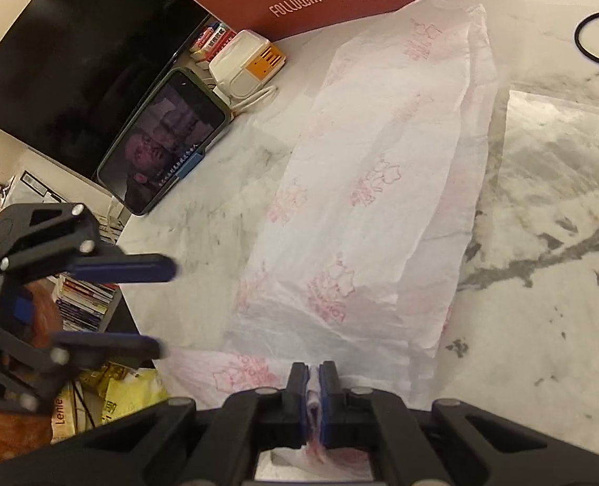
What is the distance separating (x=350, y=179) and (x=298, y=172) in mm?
42

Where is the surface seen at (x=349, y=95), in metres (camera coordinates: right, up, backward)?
(0.030, 0.092, -0.231)

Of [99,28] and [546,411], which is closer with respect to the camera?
[546,411]

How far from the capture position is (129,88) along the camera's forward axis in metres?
1.454

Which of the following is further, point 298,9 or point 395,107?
point 298,9

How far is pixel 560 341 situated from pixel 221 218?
25.1 centimetres

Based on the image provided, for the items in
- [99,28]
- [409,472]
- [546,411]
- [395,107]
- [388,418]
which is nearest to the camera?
[409,472]

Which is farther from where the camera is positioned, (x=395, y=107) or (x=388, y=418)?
(x=395, y=107)

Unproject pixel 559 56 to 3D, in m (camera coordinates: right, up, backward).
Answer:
(0.136, 0.105, -0.159)

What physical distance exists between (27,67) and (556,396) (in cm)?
175.7

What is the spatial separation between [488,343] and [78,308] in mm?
1551

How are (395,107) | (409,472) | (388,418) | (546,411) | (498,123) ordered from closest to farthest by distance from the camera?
(409,472)
(388,418)
(546,411)
(498,123)
(395,107)

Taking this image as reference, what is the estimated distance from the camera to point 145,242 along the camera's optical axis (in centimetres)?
40.0

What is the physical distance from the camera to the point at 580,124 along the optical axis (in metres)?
0.138

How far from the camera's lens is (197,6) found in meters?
1.481

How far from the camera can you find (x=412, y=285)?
142mm

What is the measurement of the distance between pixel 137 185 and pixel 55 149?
1295 millimetres

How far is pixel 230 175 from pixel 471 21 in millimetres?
223

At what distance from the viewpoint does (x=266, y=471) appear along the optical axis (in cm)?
15.6

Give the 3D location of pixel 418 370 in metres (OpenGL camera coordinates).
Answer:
(0.044, -0.046, -0.133)

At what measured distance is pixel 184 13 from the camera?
1.465 meters

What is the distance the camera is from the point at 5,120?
3.894 feet

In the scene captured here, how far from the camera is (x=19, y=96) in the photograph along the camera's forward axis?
1191 mm
